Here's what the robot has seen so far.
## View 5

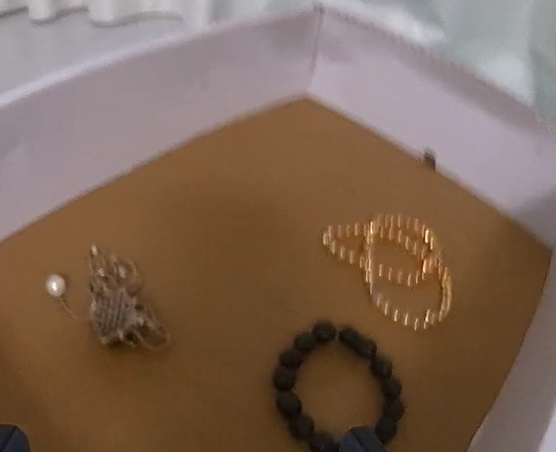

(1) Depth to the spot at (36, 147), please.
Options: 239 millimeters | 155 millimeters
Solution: 239 millimeters
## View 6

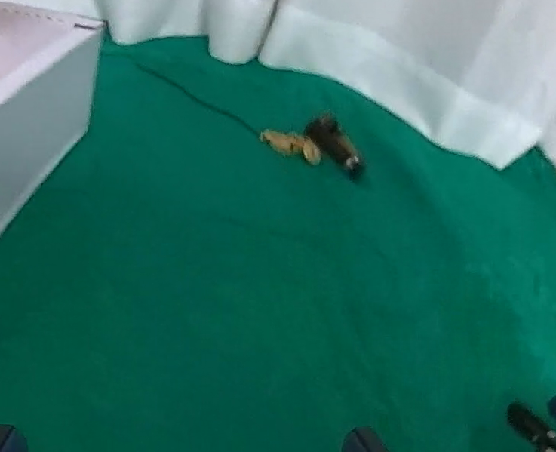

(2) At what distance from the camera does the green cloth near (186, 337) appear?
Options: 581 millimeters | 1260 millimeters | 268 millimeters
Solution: 268 millimeters
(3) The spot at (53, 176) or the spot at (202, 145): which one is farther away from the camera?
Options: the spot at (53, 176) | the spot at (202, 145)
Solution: the spot at (202, 145)
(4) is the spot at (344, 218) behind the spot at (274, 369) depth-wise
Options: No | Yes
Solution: Yes
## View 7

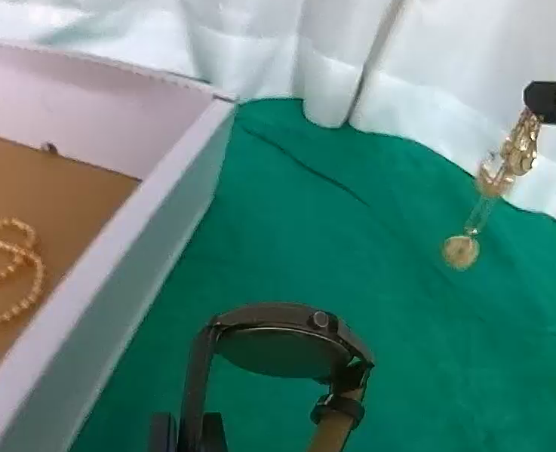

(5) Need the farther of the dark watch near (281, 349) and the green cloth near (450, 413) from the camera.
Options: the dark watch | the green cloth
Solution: the green cloth
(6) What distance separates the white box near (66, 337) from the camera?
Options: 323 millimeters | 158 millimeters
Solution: 158 millimeters
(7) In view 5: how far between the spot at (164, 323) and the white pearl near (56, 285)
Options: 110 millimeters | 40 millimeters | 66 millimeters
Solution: 66 millimeters
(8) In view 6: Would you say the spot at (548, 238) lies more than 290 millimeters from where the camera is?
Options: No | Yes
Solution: Yes
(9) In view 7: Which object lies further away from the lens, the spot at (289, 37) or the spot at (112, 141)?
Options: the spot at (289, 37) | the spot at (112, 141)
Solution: the spot at (289, 37)
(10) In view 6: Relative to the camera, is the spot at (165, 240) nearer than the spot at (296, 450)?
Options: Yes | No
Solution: No
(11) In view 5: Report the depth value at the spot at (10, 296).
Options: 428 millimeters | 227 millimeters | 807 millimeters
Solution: 227 millimeters
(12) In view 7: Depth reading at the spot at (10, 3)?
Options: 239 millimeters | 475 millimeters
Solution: 475 millimeters
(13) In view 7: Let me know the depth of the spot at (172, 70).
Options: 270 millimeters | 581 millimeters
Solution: 581 millimeters
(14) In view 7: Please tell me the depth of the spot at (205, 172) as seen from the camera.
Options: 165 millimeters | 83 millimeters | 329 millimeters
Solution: 329 millimeters
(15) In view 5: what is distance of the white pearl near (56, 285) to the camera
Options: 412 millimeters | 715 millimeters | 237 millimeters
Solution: 237 millimeters
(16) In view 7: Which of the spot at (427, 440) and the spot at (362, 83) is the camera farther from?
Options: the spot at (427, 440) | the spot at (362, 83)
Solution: the spot at (362, 83)
